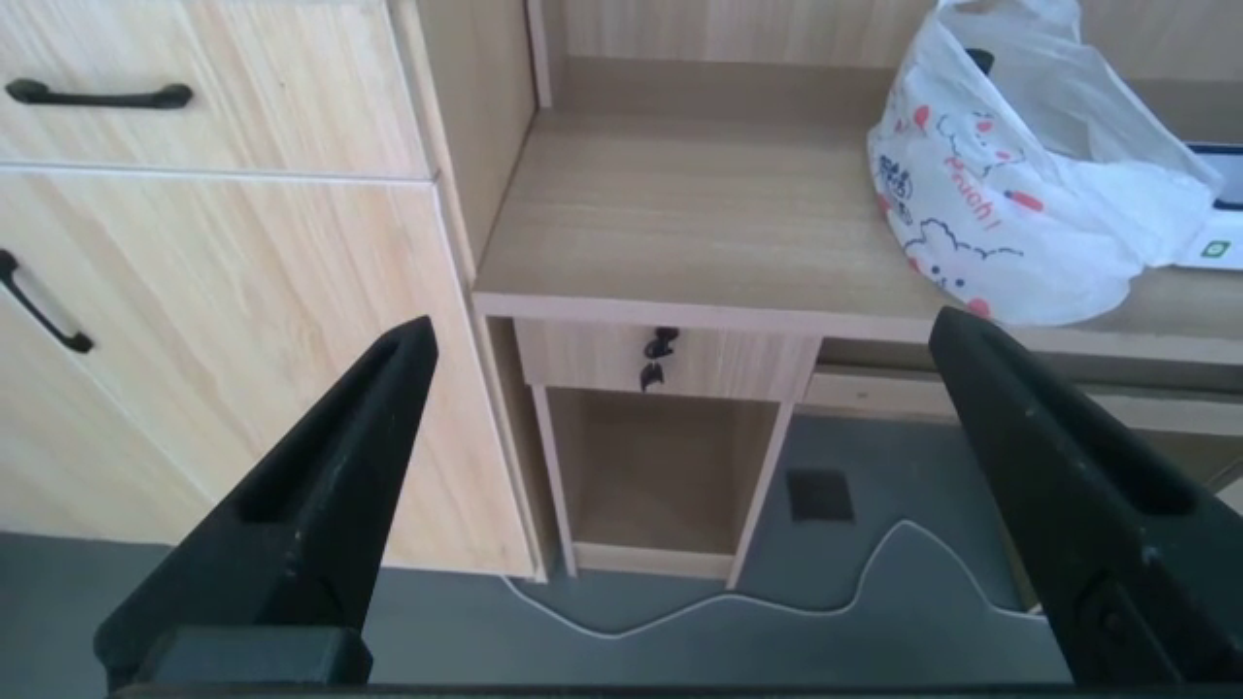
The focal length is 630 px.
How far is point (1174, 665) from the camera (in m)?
0.071
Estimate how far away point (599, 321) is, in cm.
52.0
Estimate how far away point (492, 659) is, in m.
0.909
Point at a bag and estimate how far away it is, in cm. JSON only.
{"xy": [1030, 185], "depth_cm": 44.8}
